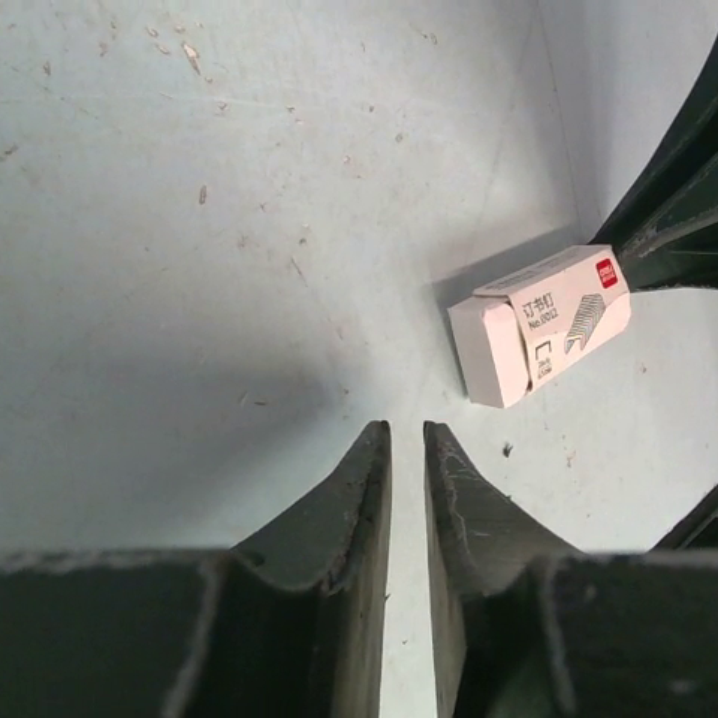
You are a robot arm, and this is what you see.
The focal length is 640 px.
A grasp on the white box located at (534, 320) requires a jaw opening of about 3.2 centimetres.
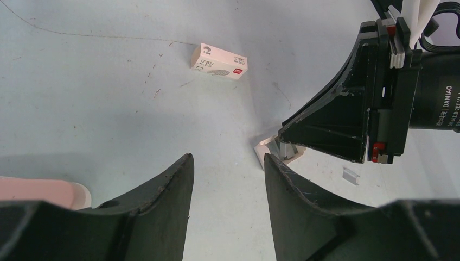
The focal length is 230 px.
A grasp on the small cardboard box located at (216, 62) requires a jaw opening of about 2.8 centimetres.
